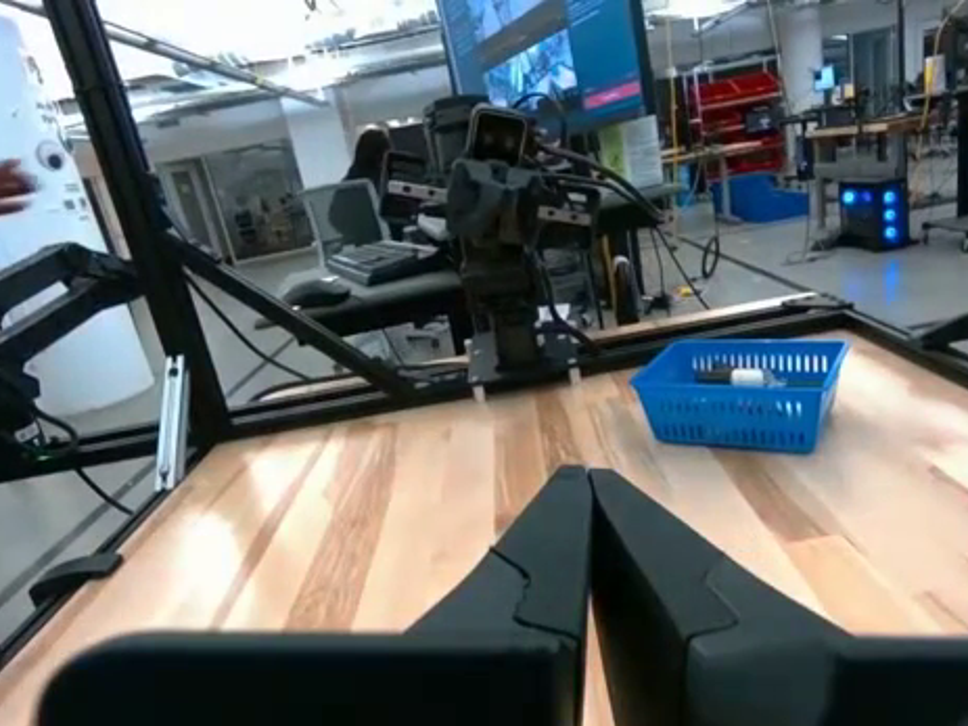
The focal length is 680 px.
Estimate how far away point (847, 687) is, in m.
0.036
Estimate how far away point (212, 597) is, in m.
0.461
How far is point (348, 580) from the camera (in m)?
0.452
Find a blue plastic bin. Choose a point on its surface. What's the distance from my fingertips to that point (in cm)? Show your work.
Where the fingertips would meet: at (591, 493), depth ≈ 10.9 cm
Blue plastic bin: at (701, 415), depth ≈ 52.9 cm
Forward = object depth - fingertip depth = 52.9 - 10.9 = 42.0 cm
Right of the fingertips ≈ 12.7 cm
Down from the fingertips ≈ 1.0 cm
Straight-line distance = √(forward² + right² + down²) = √(42.0² + 12.7² + 1.0²) = 43.9 cm
